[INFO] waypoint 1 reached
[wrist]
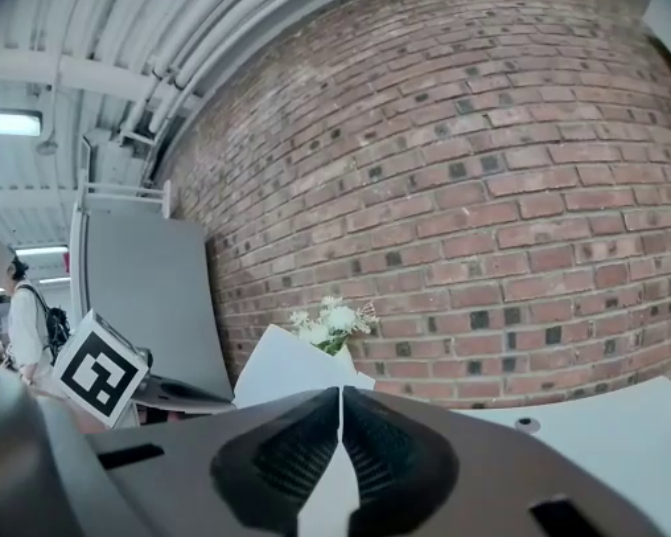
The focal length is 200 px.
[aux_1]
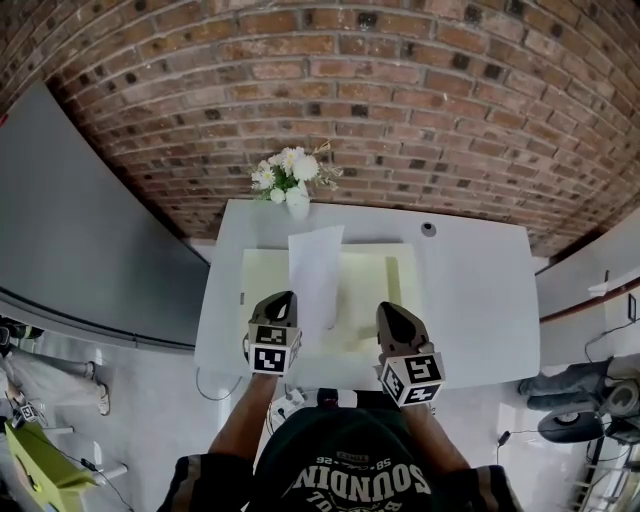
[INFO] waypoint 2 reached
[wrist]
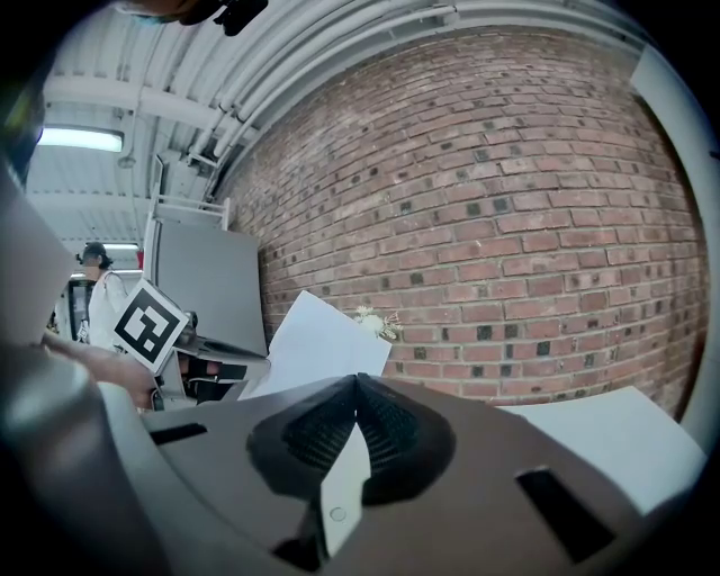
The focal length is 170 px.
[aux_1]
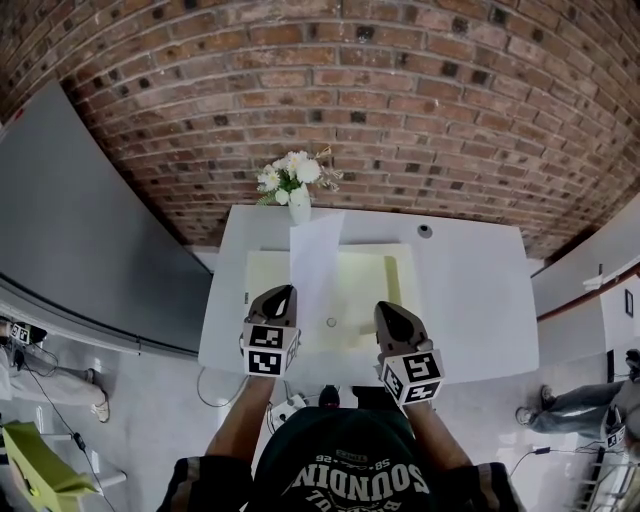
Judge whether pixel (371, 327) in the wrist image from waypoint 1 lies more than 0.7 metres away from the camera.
no
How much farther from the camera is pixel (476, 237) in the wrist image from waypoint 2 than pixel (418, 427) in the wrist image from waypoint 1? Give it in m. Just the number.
0.35
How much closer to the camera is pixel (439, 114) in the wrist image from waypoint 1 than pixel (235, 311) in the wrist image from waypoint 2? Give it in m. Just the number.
0.30
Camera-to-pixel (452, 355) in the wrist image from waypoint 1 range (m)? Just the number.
0.41
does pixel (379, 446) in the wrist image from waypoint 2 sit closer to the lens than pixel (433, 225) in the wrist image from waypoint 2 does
yes
